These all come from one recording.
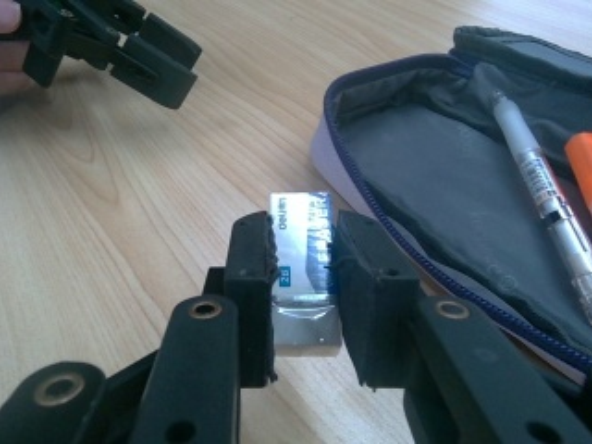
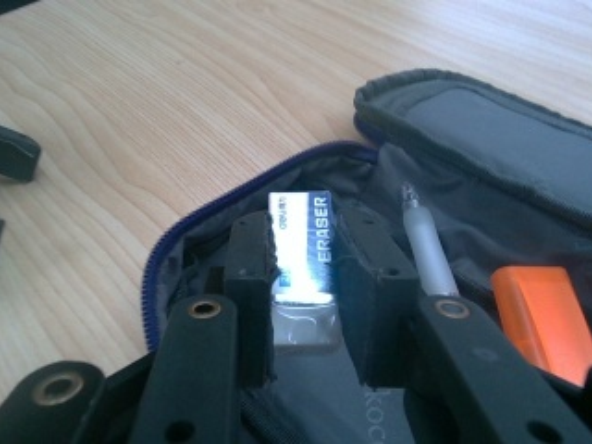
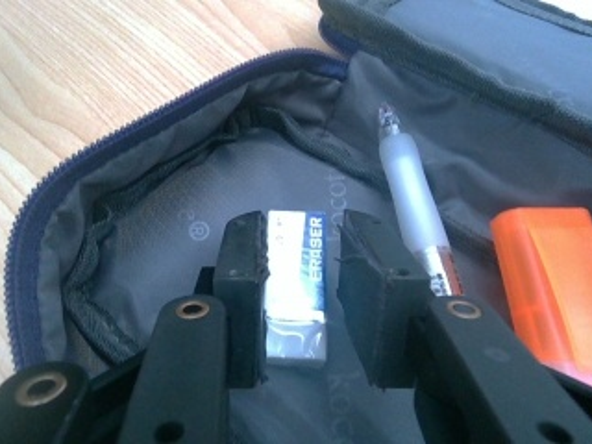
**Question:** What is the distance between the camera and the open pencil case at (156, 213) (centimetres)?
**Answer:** 12.6

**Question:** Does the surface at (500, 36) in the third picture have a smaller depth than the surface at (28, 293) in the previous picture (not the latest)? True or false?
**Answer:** true

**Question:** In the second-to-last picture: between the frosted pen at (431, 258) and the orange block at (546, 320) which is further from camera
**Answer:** frosted pen

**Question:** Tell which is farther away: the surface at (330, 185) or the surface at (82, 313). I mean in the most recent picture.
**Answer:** surface at (330, 185)

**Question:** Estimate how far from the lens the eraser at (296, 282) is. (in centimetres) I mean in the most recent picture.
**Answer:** 9.7

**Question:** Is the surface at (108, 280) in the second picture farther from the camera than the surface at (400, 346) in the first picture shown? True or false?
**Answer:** true

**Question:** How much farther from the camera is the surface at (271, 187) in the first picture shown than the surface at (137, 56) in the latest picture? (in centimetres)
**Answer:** 3.0

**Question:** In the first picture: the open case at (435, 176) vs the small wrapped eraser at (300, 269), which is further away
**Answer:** open case

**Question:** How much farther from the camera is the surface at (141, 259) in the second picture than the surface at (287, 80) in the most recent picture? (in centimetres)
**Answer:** 4.1

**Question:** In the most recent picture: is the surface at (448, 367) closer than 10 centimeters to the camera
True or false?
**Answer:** true

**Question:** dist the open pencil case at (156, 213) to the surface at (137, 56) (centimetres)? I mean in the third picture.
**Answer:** 9.7

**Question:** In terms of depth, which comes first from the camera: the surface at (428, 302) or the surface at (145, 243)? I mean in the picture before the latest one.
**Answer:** surface at (428, 302)

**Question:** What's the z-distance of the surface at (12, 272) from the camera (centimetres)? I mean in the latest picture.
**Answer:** 8.3

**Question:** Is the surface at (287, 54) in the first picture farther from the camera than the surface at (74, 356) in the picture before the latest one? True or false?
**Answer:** true

